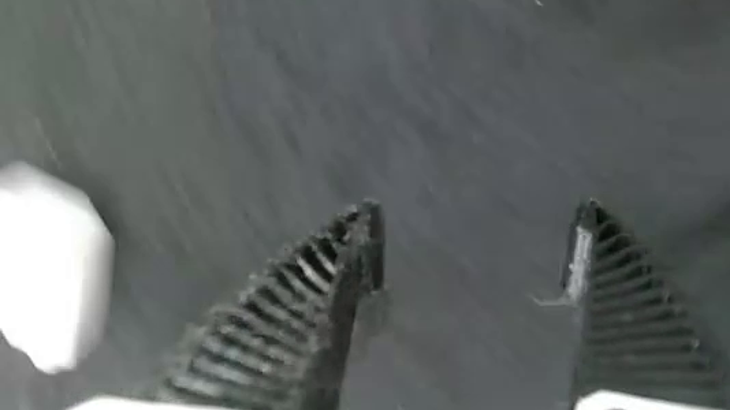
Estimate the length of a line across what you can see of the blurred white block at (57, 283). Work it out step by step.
True size ≈ 7.1 cm
Edge pixels: (57, 179), (57, 372)
Apparent size = 372 − 179 = 193 px
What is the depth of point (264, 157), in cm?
20.6
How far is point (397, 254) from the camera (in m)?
0.206
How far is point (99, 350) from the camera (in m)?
0.241
